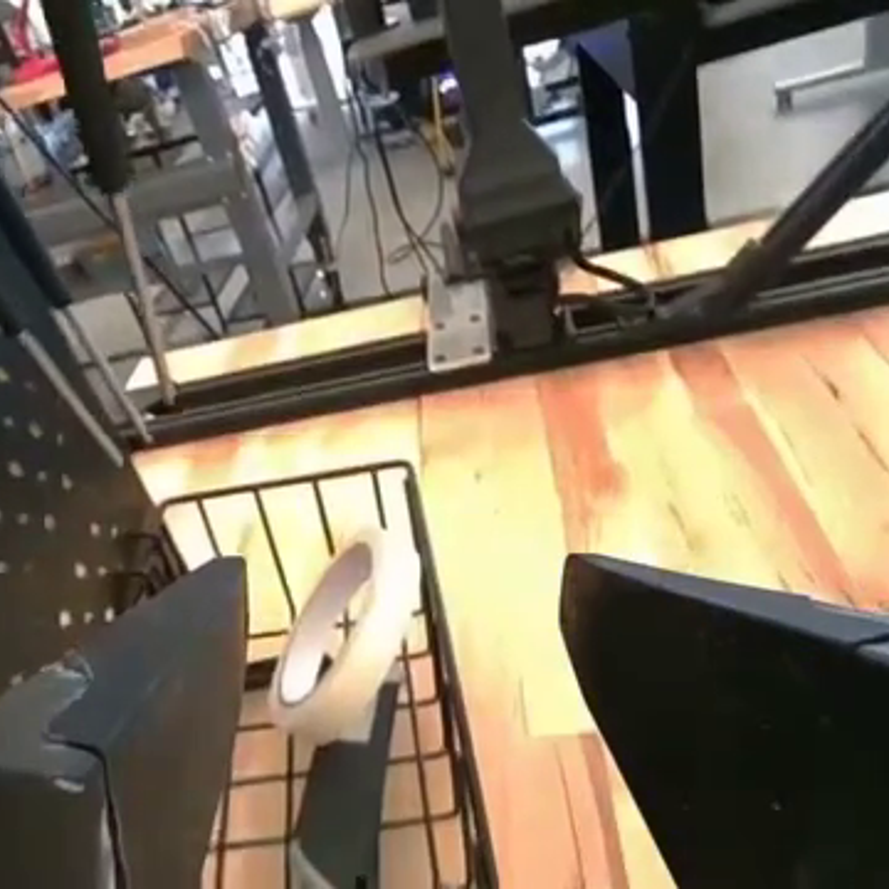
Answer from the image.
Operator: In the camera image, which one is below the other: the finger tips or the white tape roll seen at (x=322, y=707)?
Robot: The white tape roll seen at (x=322, y=707) appears below the finger tips in the camera image.
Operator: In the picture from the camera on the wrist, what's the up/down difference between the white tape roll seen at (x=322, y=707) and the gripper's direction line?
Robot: I'd say 14.9 centimeters down.
